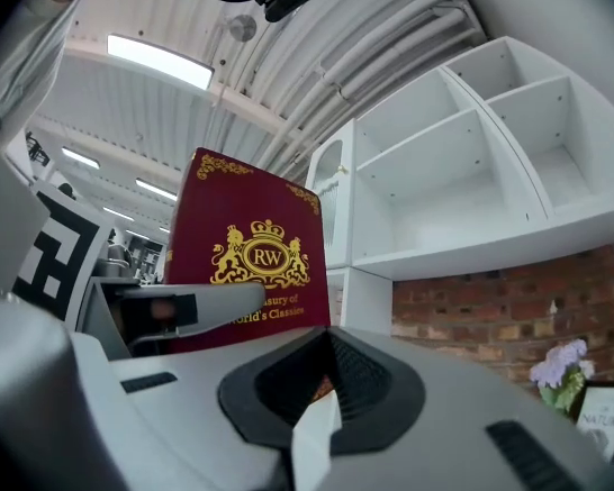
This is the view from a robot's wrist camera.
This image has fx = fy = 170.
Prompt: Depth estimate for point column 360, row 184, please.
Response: around 512 mm

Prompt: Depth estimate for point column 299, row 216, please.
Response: around 199 mm

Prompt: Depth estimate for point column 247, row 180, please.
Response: around 167 mm

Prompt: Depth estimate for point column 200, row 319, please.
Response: around 94 mm

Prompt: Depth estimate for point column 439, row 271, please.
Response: around 369 mm

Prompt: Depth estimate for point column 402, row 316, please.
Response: around 527 mm

